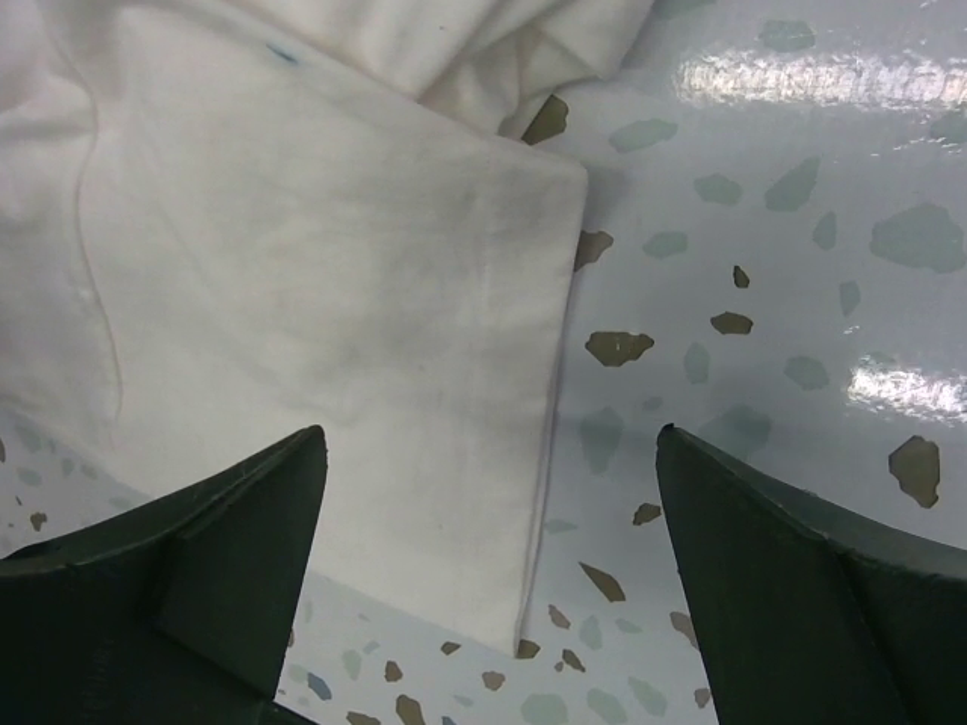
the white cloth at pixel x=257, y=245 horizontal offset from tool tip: left 0.084 m
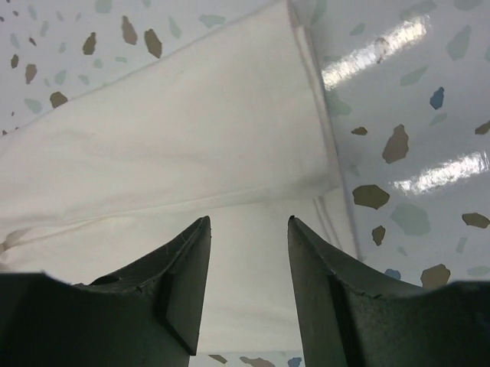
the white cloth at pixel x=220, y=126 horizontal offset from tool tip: left 0.020 m
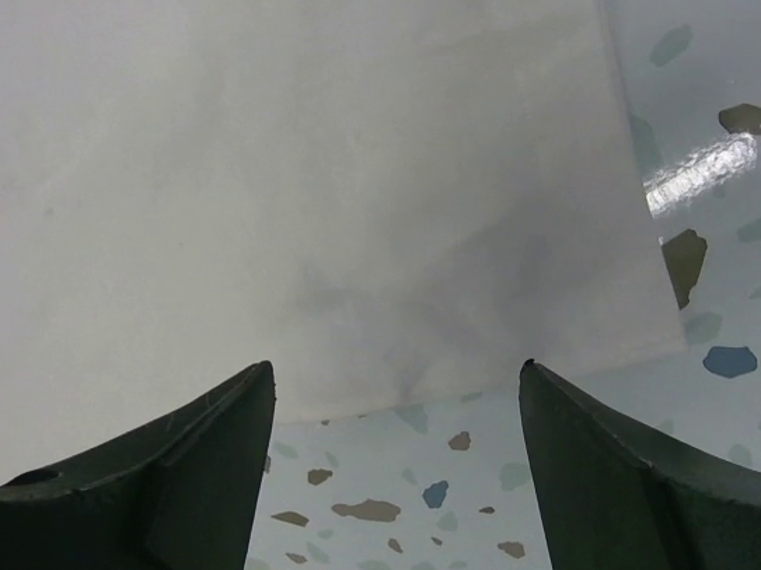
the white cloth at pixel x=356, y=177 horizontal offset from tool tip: left 0.013 m
